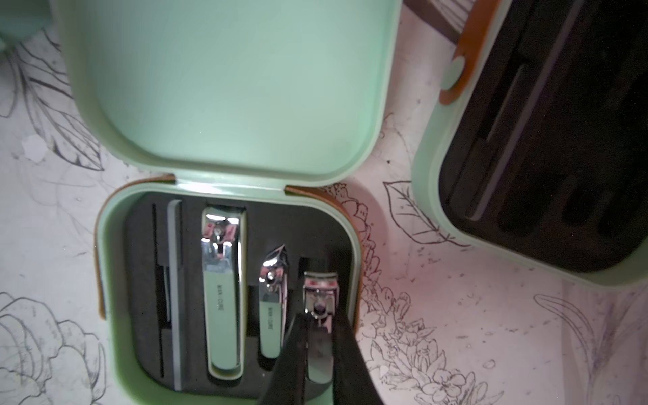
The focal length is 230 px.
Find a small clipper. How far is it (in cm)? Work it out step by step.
Pixel: (273, 274)
Opposite edges: (258, 301), (286, 302)
Size in pixels = √((286 − 258)² + (302 − 301)²) = 28 px
Real size ≈ 1.2 cm
Distance from the camera = focal length × real size / size in pixels = 230 × 1.2 / 28 = 9.9 cm
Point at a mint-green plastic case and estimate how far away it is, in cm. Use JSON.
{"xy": [235, 95], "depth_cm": 8.4}
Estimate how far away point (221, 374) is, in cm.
11.3
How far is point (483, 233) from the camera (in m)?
0.094
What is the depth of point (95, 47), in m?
0.076
